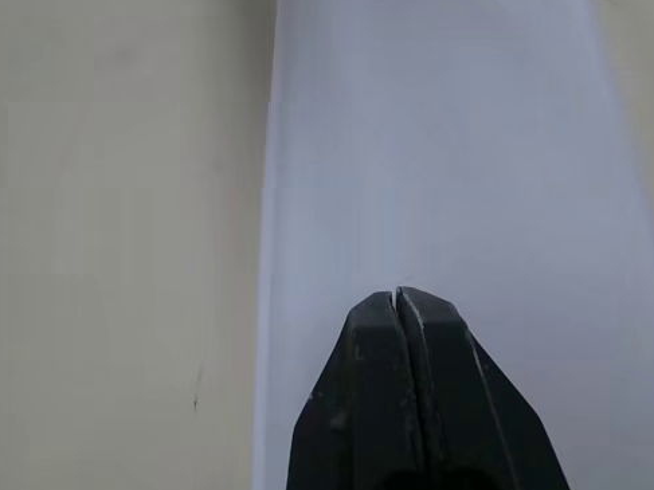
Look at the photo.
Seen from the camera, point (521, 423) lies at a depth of 0.06 meters.
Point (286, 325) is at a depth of 0.10 meters.
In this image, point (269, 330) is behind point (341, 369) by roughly 0.04 meters.
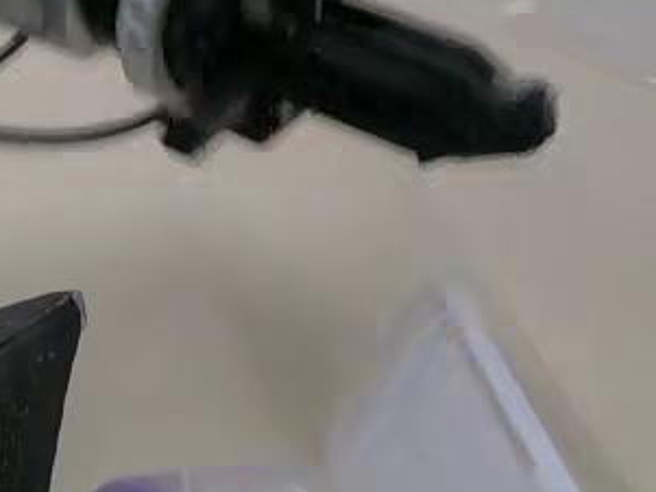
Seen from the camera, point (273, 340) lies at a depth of 0.38 meters.
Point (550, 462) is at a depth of 0.22 meters.
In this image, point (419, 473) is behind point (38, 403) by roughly 0.19 meters.
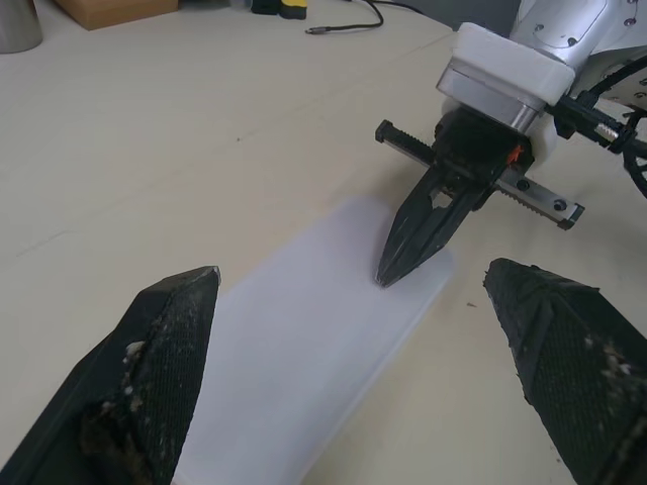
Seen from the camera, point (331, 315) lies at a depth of 0.24 meters.
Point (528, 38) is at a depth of 0.19 meters.
